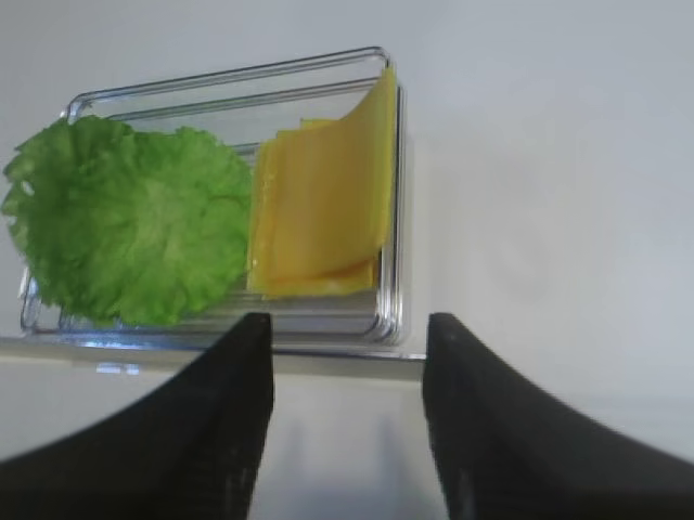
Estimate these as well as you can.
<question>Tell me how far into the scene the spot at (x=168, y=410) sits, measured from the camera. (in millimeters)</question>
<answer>It's about 76 mm away.</answer>
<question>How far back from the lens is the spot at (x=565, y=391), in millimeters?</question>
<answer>It's about 246 mm away.</answer>
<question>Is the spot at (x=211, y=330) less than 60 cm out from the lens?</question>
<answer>Yes</answer>
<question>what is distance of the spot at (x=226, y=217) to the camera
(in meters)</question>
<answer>That's 0.302 m.</answer>
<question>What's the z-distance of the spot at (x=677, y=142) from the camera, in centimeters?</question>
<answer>It's about 26.3 cm away.</answer>
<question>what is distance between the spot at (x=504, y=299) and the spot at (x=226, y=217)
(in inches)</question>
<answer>Somewhere around 6.2 in.</answer>
